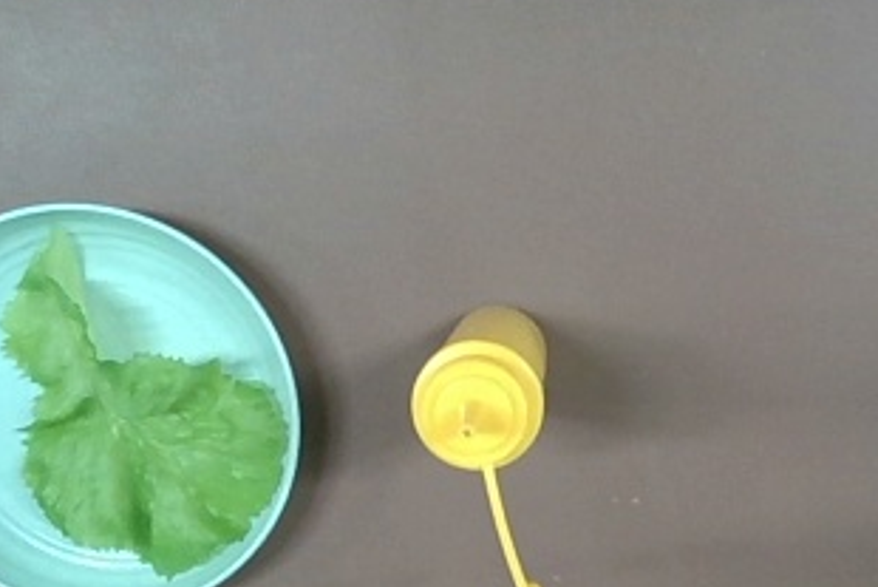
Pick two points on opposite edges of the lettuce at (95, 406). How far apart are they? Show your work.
Actual span ≈ 14.5 cm
Opposite edges: (4, 337), (250, 525)
Span in the image = √((250 − 4)² + (525 − 337)²) = 310 px
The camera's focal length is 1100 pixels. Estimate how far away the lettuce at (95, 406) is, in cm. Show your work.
Depth = focal length × actual span ÷ span in the image = 1100 × 14.5 ÷ 310 = 51.5 cm
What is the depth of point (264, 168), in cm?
51.0
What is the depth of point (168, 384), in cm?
51.9
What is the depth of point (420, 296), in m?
0.52
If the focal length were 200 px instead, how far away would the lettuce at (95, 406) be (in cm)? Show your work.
Depth = focal length × actual span ÷ span in the image = 200 × 14.5 ÷ 310 = 9.4 cm
